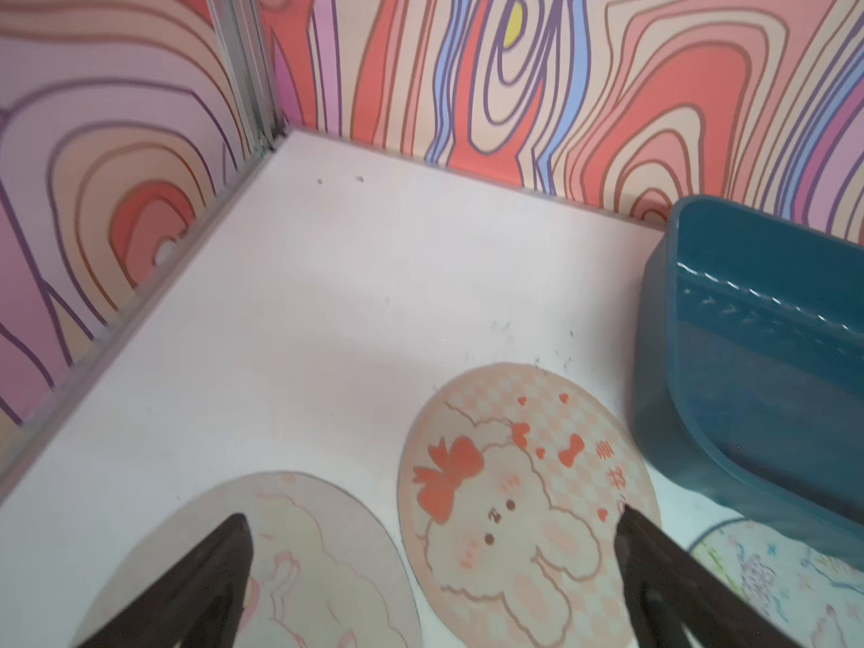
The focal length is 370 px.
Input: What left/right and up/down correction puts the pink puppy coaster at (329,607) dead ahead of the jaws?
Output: 5.5 centimetres to the left / 13.6 centimetres down
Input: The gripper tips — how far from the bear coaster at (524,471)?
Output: Around 17.9 centimetres
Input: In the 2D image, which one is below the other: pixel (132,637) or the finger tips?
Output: Pixel (132,637)
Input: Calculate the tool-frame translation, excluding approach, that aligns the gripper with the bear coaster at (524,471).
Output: 6.6 centimetres to the right / 11.2 centimetres down
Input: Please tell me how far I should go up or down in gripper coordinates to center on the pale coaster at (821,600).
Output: 16.7 centimetres down
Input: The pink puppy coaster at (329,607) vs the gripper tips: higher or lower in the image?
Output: Lower
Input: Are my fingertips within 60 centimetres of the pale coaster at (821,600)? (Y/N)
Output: Y
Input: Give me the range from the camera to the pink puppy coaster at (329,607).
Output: Around 20.6 centimetres
